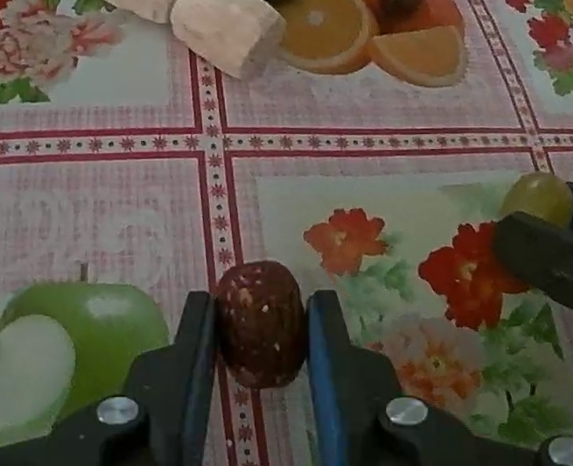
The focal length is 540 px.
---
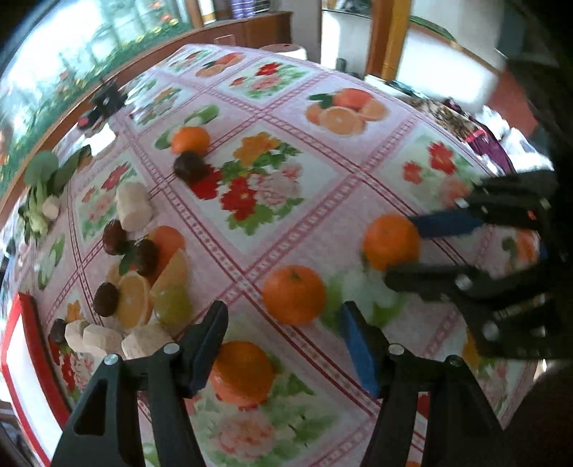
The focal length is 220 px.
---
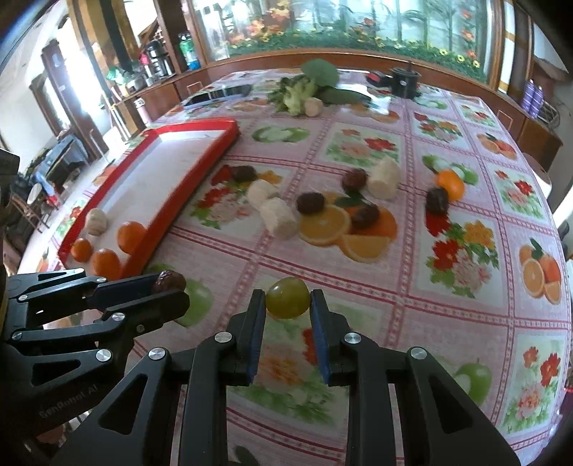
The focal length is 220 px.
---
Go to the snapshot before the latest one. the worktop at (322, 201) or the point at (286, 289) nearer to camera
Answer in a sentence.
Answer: The point at (286, 289) sits closer.
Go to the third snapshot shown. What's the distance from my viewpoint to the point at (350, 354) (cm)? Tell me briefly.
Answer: 7.0cm from the camera.
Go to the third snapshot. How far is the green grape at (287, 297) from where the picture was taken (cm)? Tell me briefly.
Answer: Maybe 11.1cm.
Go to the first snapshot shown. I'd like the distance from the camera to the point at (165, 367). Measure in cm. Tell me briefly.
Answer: Somewhere near 9.3cm.
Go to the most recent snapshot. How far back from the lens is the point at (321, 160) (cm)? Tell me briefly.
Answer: 23.9cm from the camera.
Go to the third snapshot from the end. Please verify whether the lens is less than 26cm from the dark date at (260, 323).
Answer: Yes.
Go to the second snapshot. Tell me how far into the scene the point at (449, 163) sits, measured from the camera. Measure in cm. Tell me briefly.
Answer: Roughly 15.2cm from the viewpoint.
